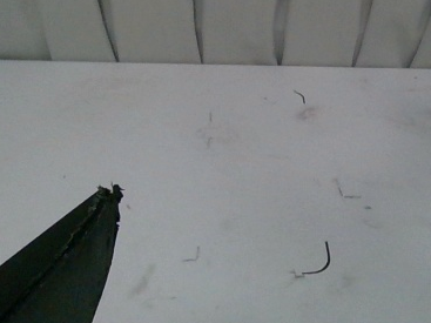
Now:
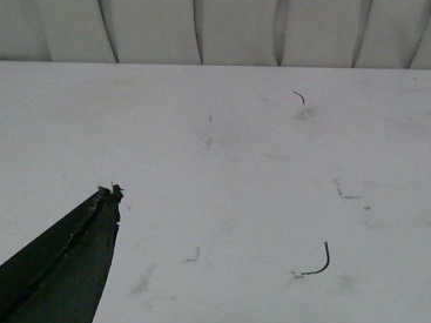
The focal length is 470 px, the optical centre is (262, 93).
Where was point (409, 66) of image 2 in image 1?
[409, 65]
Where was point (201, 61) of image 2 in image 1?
[201, 60]
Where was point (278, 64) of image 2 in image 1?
[279, 63]
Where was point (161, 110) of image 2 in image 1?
[161, 110]
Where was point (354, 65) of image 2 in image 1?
[354, 64]
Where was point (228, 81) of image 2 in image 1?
[228, 80]
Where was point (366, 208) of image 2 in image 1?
[367, 208]
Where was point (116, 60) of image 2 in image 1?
[116, 59]
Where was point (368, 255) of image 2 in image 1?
[368, 255]
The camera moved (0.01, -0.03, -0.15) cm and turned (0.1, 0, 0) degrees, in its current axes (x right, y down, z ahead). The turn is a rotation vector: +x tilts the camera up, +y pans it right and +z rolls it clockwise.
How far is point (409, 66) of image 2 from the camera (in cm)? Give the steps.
Match in image 1: (409, 65)
Lens distortion: small
Corrected for the turn = (409, 65) rotated by (-0.1, 0, 0) degrees = (409, 66)
Parallax in x = 409 - 409 = 0 px, too small to triangulate
Depth by eye ≈ 70.8 cm
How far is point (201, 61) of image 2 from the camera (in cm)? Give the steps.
Match in image 1: (201, 60)
Lens distortion: small
Corrected for the turn = (201, 60) rotated by (-0.1, 0, 0) degrees = (201, 61)
Parallax in x = 201 - 201 = 0 px, too small to triangulate
Depth by eye ≈ 69.5 cm
